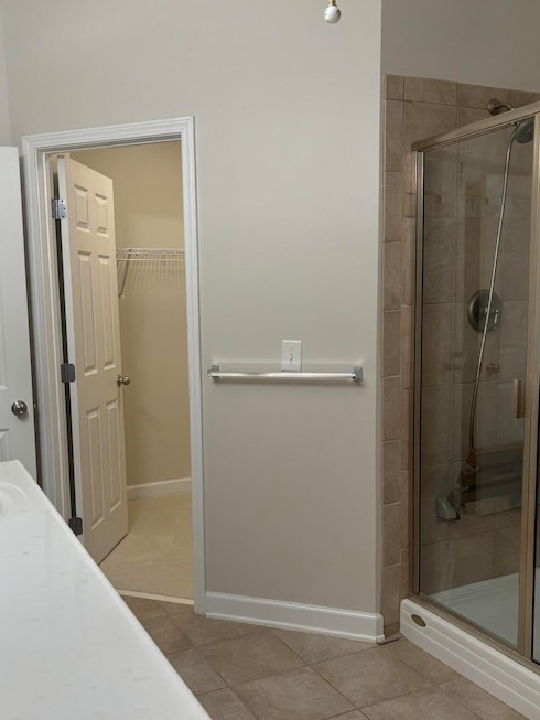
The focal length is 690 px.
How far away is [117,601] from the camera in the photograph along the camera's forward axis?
3.53ft

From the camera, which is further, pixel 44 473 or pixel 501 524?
pixel 44 473

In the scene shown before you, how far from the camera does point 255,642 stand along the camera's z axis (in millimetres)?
2688

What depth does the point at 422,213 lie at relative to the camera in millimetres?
2633

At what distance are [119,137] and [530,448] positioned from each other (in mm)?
1966

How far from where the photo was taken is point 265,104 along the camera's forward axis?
8.73ft

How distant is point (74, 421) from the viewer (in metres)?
3.16

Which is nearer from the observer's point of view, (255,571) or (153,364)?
(255,571)

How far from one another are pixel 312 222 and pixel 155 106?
31.2 inches

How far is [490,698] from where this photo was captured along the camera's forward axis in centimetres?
230

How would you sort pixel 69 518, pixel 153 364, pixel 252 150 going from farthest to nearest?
pixel 153 364
pixel 69 518
pixel 252 150

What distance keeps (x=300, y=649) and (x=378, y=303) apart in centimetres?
136

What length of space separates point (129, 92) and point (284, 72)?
0.64 m

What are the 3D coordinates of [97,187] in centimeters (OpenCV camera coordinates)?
(-87, -87, 351)

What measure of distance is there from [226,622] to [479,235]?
1845mm

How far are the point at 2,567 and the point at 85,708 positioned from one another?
510mm

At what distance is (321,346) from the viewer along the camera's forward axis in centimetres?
267

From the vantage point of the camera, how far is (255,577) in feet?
9.34

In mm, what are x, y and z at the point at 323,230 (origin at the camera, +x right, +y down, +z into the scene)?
(199, -480, 2622)

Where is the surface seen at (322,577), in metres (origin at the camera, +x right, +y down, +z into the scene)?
(0.21, 0.88, 2.75)

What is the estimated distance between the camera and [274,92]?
8.69 ft

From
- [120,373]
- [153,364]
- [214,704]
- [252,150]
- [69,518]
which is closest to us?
[214,704]

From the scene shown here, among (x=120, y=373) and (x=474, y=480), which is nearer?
(x=474, y=480)
